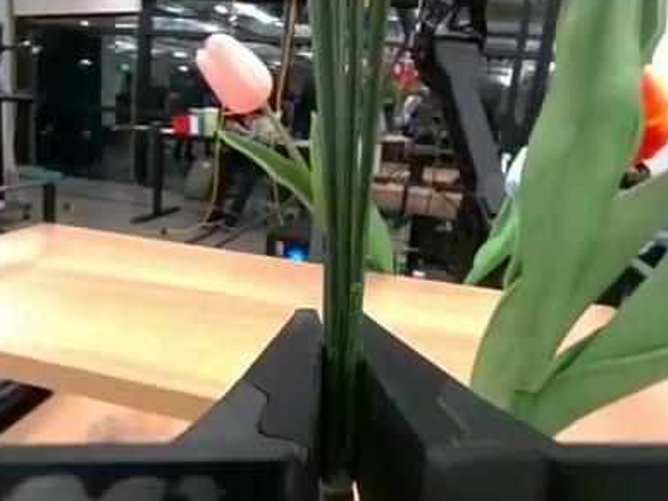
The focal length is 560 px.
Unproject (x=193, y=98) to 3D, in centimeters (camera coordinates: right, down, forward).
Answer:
(-125.7, -135.2, 485.3)

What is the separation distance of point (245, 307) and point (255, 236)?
4142 millimetres

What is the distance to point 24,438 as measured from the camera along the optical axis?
380 mm

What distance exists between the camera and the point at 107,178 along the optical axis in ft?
16.355

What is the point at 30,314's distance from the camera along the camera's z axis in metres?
0.243

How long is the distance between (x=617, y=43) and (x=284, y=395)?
0.307ft

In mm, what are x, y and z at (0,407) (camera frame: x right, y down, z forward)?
(-249, 117, 395)

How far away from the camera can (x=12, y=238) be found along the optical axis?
1.173ft

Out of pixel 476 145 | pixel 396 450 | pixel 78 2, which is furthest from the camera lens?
pixel 78 2

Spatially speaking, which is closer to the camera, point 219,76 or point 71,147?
point 219,76

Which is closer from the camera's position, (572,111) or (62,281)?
(572,111)

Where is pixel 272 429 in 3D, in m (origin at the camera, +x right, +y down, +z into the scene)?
(-0.007, 0.020, 0.062)

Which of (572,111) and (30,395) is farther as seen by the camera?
(30,395)

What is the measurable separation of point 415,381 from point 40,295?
0.808 feet

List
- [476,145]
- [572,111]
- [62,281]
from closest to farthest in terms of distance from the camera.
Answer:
1. [572,111]
2. [62,281]
3. [476,145]

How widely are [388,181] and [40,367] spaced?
74.37 inches

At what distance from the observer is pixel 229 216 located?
15.405ft

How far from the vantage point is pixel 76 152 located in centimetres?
494.0

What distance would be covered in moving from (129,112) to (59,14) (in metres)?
1.090

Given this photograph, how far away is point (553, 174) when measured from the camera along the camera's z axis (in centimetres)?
11.9

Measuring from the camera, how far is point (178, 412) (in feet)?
0.643

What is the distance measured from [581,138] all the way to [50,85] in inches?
219.32

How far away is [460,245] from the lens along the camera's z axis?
72.8 cm
